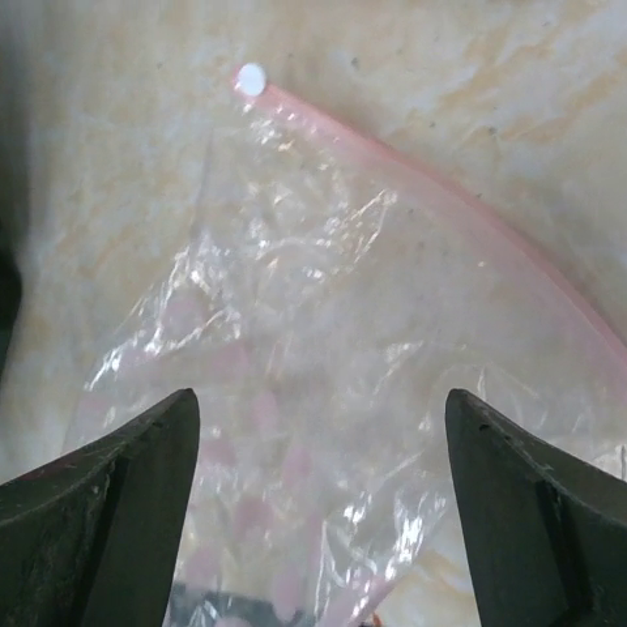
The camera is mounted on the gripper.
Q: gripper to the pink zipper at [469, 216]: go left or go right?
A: right
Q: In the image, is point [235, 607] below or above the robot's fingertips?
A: below
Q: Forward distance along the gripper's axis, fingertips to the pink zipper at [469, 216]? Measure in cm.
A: about 12 cm
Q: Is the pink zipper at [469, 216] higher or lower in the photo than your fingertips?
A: higher
